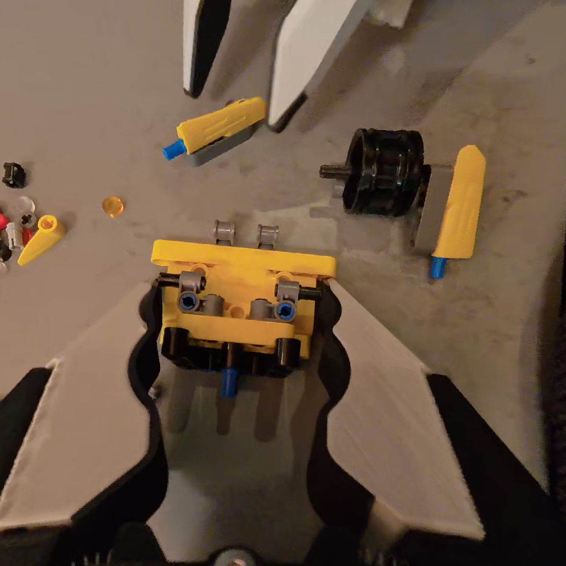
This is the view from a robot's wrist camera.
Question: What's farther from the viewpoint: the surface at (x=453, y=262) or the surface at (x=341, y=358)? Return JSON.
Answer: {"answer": "surface at (x=453, y=262)"}

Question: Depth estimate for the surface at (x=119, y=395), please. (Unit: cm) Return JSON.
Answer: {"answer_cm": 7.9}

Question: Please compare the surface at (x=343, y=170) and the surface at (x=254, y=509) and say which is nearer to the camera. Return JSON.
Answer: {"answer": "surface at (x=254, y=509)"}

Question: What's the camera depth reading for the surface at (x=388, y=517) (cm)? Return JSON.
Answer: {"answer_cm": 6.1}

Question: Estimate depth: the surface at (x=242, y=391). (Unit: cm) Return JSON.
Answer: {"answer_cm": 14.0}

